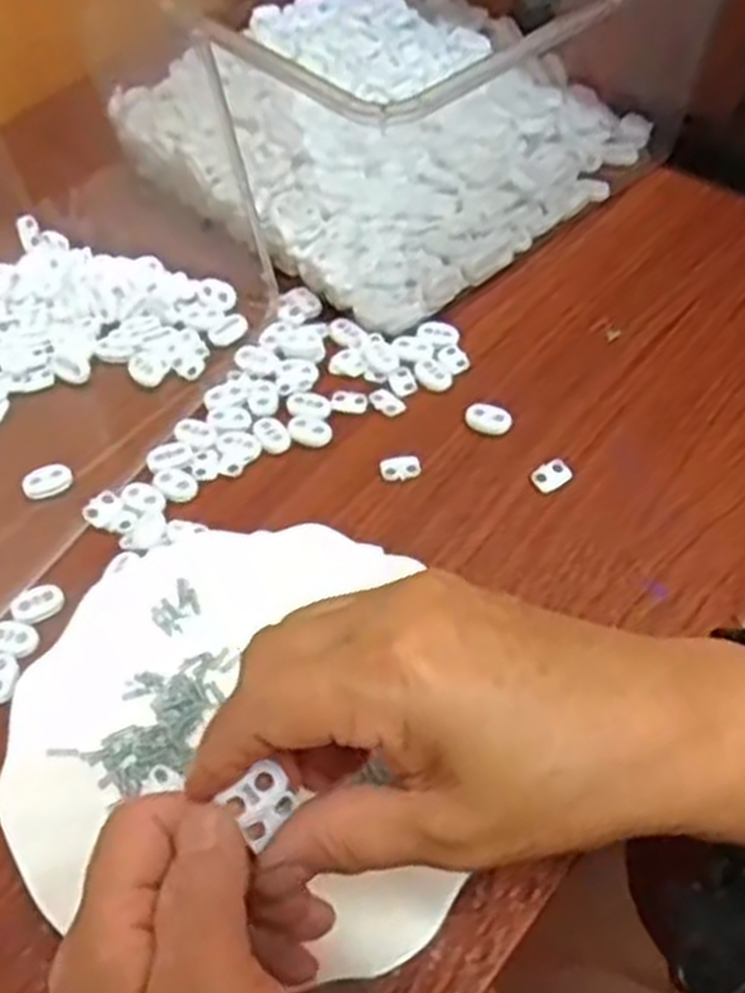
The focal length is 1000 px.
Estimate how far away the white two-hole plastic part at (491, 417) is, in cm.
48.9
